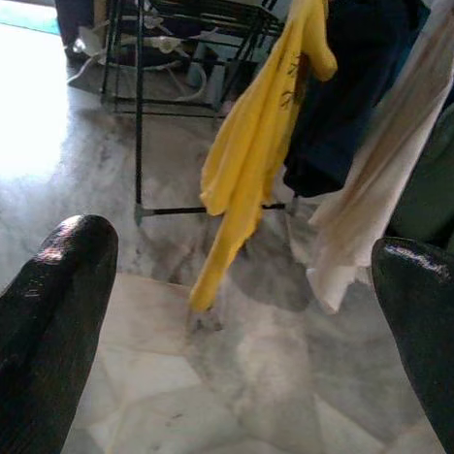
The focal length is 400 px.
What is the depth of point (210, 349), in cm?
91.6
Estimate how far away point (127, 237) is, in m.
1.133
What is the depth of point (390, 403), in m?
0.920
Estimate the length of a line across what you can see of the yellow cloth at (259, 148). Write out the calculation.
Real span: about 11.1 cm
Endpoints: (220, 129), (282, 160)
Span in the image = sqrt((282 - 220)^2 + (160 - 129)^2) = 69 px
